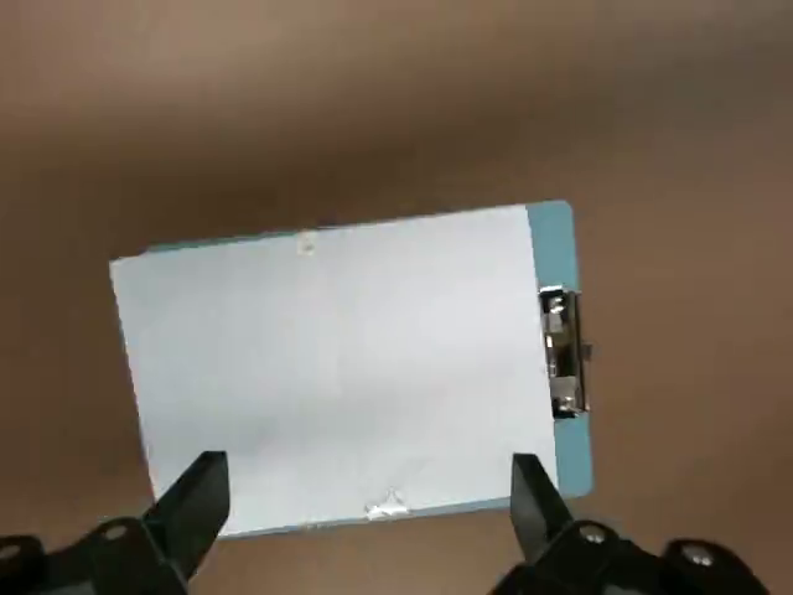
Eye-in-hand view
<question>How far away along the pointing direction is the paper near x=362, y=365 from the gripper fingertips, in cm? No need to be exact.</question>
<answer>Approx. 19 cm</answer>
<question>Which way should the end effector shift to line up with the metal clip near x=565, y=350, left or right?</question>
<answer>Right</answer>
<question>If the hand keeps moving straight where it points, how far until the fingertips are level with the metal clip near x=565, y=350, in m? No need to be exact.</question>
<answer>Approx. 0.19 m</answer>
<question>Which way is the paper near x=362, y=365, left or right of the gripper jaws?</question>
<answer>Left</answer>
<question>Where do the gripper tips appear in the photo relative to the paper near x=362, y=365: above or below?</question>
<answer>Below</answer>
